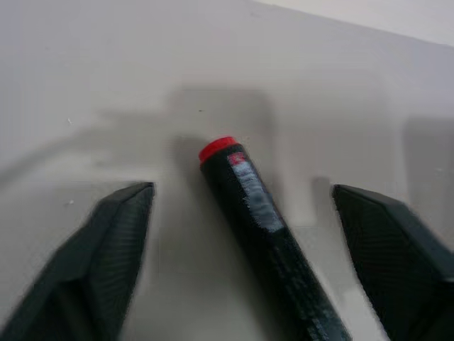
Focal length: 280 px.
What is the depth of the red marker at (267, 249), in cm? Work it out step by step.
Real size ≈ 1.7 cm
Opposite edges: (248, 260), (292, 235)
Apparent size = √((292 − 248)² + (260 − 235)²) = 51 px
Depth = focal length × real size / apparent size = 280 × 1.7 / 51 = 9.3 cm
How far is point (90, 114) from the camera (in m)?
0.11
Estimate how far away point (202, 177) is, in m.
0.11
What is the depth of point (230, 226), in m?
0.10
